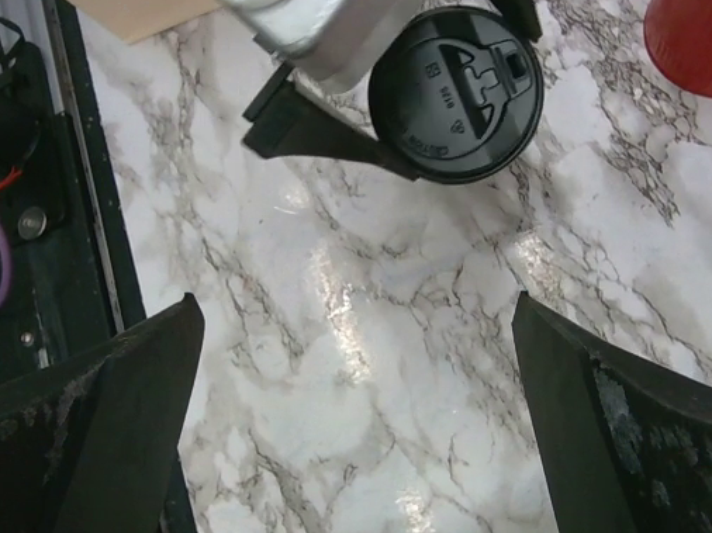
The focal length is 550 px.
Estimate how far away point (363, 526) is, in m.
0.360
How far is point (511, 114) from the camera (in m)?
0.264
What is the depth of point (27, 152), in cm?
49.3
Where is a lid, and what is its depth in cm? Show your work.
Position in the image: (456, 85)
Edges: (405, 156), (511, 34)
Size in pixels = sqrt((511 - 405)^2 + (156 - 34)^2) = 162 px
Physical size ≈ 7.7 cm
Depth = focal length * physical size / size in pixels = 550 * 7.7 / 162 = 26.1 cm
